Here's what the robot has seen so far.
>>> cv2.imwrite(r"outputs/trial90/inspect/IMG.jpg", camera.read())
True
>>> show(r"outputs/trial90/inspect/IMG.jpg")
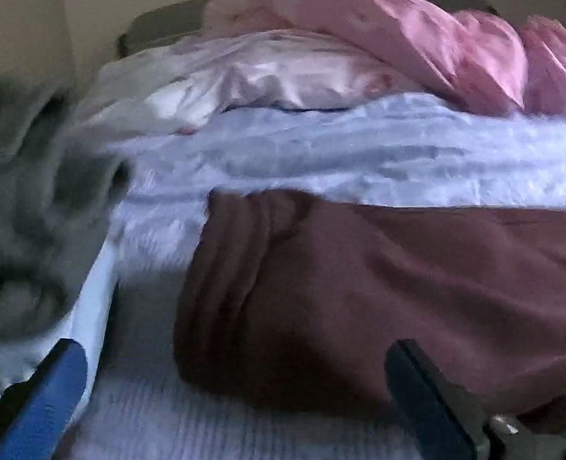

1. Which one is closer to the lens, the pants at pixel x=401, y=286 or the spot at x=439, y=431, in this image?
the spot at x=439, y=431
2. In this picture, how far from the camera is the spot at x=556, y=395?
about 182 millimeters
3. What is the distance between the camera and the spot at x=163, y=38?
about 1608 millimeters
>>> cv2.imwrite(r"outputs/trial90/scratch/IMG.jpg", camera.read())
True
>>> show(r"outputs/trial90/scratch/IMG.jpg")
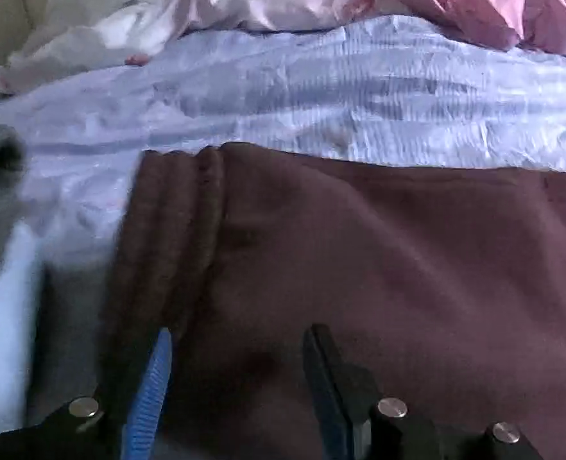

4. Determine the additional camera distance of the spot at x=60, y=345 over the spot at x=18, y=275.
about 41 millimeters
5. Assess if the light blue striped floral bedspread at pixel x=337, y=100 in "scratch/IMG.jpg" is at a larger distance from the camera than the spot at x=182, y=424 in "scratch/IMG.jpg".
yes
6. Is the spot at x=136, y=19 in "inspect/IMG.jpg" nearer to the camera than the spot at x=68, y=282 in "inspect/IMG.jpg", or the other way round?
the spot at x=68, y=282 in "inspect/IMG.jpg"
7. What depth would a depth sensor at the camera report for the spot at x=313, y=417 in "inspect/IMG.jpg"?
about 227 millimeters
